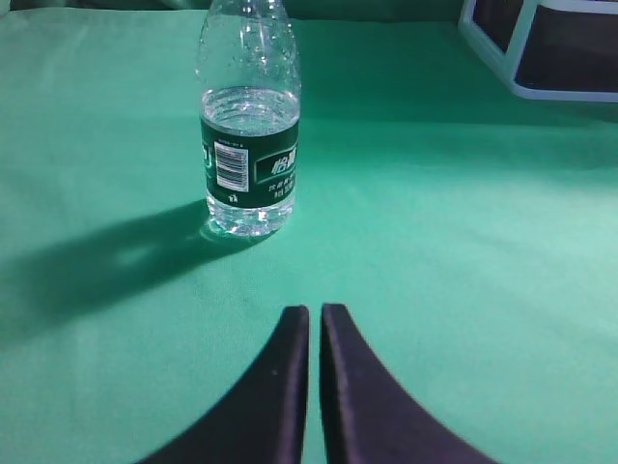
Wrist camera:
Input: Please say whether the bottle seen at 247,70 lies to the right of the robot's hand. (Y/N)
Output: N
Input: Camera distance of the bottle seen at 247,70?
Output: 10.1 inches
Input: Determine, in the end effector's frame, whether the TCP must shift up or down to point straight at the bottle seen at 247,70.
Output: up
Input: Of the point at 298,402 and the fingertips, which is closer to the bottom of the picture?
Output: the point at 298,402
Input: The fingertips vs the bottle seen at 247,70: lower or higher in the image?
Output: lower
